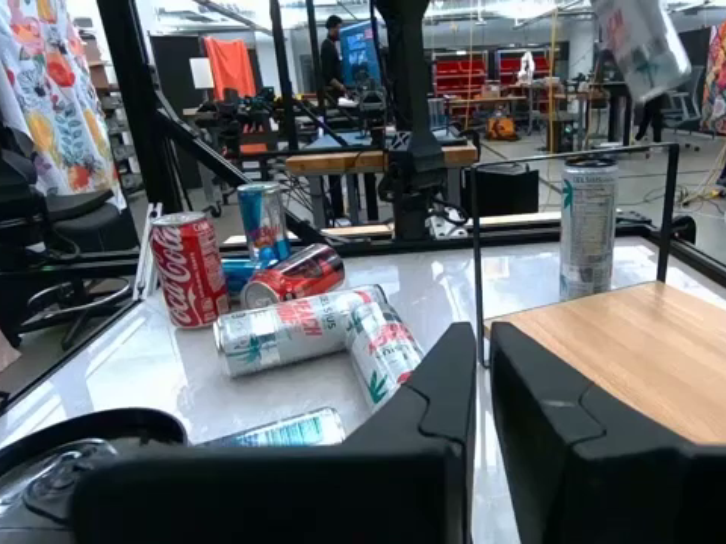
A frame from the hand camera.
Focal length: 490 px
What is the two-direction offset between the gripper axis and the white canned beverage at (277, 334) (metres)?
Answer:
Left 0.145 m and down 0.142 m
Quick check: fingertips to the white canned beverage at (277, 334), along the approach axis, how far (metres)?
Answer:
0.278 m
